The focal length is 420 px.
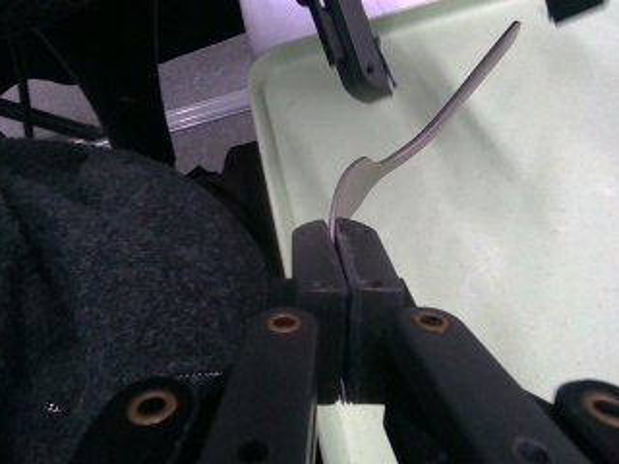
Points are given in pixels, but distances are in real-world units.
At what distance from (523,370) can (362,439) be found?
70 millimetres

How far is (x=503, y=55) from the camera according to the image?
27.0cm

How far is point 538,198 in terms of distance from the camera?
0.698 feet

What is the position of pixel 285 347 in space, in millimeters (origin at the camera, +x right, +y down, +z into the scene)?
(-4, 18, 67)

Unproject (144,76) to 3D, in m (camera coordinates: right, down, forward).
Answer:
(-0.159, -0.149, 0.394)

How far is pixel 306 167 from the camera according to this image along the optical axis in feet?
0.82

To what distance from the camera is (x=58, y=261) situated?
0.19 meters

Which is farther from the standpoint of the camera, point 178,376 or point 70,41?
point 70,41

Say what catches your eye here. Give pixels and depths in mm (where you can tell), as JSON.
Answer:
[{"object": "green tray", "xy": [563, 240], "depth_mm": 199}, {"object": "metal utensil", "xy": [434, 126]}]

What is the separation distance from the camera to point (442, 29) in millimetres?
295

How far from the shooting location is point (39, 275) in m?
0.19

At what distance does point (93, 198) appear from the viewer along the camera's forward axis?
25.6 cm

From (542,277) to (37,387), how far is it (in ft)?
0.74

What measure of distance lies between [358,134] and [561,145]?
109mm

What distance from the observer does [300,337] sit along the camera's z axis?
6.9 centimetres

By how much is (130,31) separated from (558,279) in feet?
1.21

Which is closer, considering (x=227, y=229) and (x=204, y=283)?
(x=204, y=283)

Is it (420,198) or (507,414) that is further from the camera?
(420,198)
